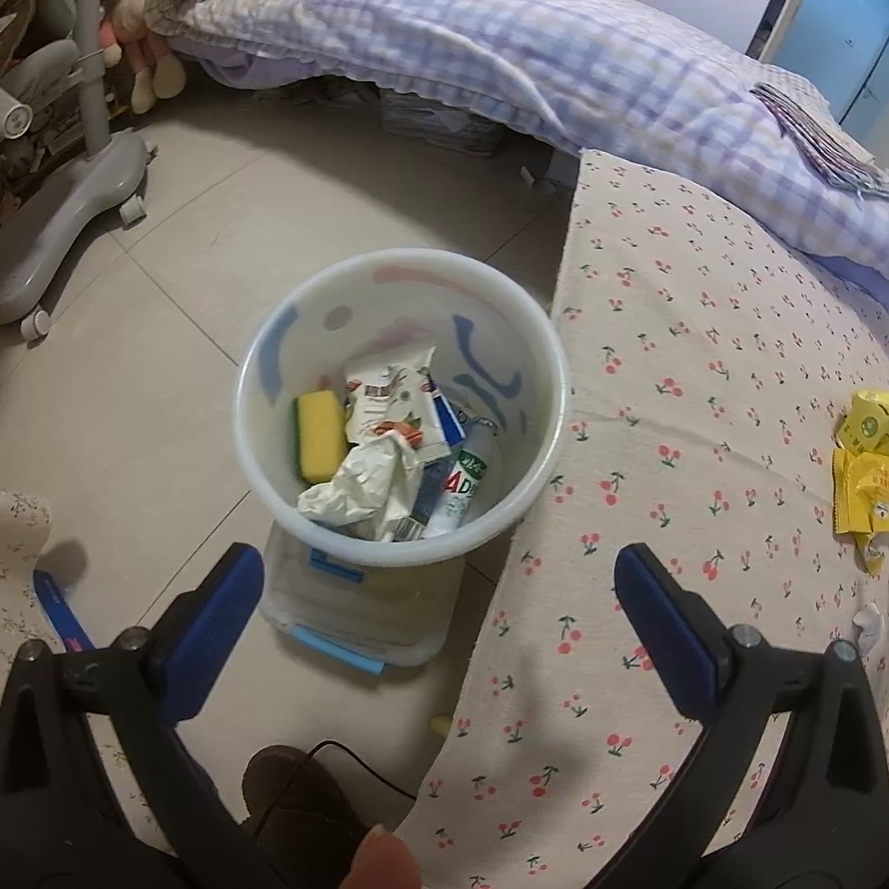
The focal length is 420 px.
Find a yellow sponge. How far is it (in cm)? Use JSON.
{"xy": [320, 438], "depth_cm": 26.8}
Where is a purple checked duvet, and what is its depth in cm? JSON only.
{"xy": [592, 89], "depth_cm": 36.3}
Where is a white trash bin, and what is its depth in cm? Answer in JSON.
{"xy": [527, 493], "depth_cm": 19.4}
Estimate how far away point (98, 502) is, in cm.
45.3
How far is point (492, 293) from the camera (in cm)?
24.3
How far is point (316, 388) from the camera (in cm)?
30.5
